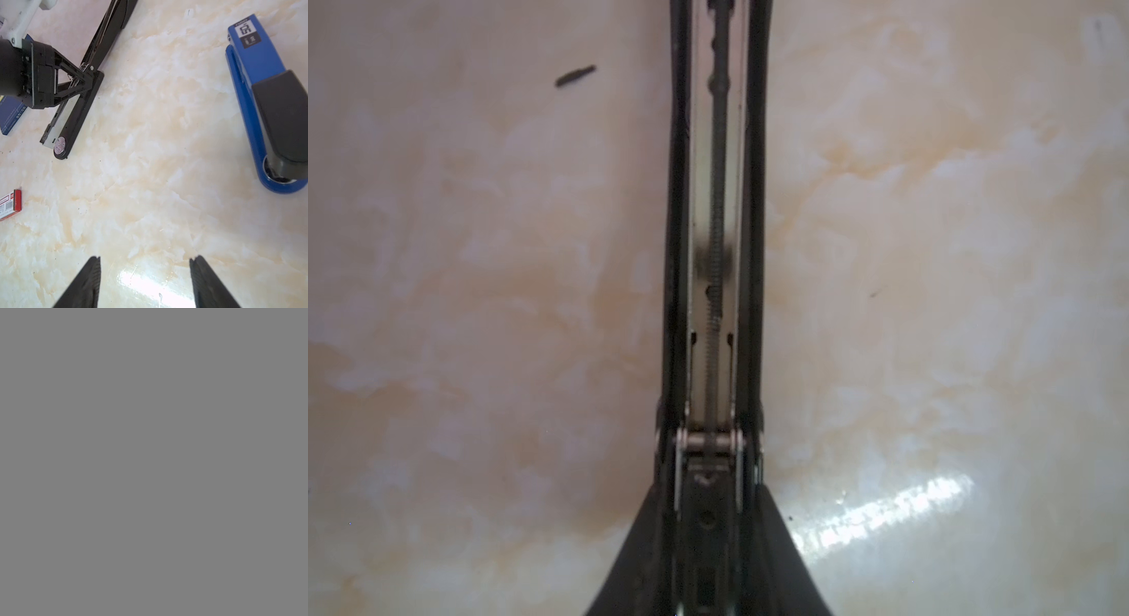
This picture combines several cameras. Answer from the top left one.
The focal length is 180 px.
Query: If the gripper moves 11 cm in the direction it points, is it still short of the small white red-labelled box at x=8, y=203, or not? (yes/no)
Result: yes
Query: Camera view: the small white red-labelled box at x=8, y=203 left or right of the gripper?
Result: left
